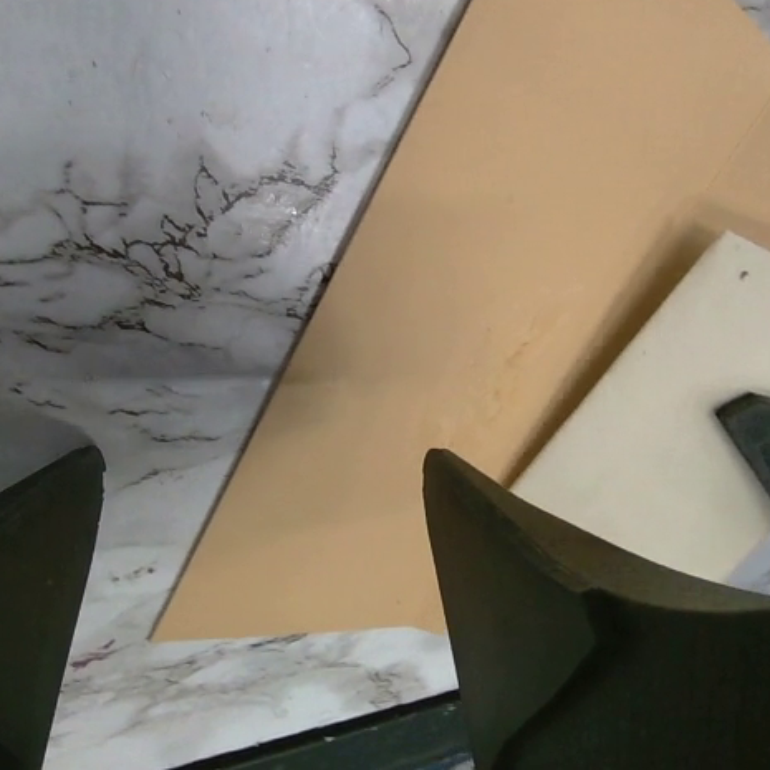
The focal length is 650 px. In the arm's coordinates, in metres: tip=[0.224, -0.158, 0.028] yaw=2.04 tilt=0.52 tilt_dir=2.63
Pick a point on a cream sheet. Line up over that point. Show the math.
Cream sheet: at (658, 431)
Going straight down, the gripper lands at: (231, 418)
Offset right in the picture ≈ 0.132 m
Offset up in the picture ≈ -0.030 m
Picture right, in the arm's axes = (cos(yaw), sin(yaw)) = (cos(2.04), sin(2.04)) = (-0.452, 0.892)
Picture up, in the arm's axes = (-sin(yaw), cos(yaw)) = (-0.892, -0.452)
Move = offset right × picture right + offset up × picture up = 0.132 × (-0.452, 0.892) + (-0.030) × (-0.892, -0.452) = (-0.033, 0.131) m
Target = tip + move = (0.224, -0.158) + (-0.033, 0.131) = (0.191, -0.027) m
Length of the move = √((-0.033)² + 0.131²) = 0.135 m
Lined up before the move (within 0.02 m)? 0.135 ≥ 0.02, so no
